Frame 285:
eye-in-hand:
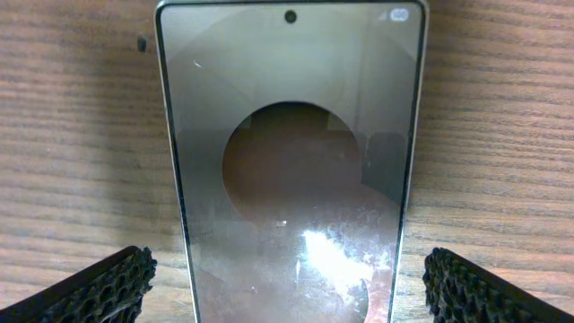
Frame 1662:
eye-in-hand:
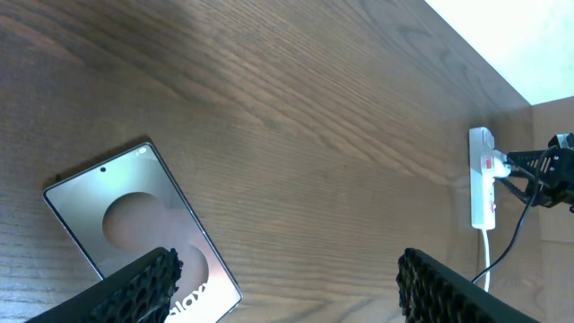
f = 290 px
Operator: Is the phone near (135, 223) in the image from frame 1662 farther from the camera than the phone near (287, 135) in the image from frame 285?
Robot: Yes.
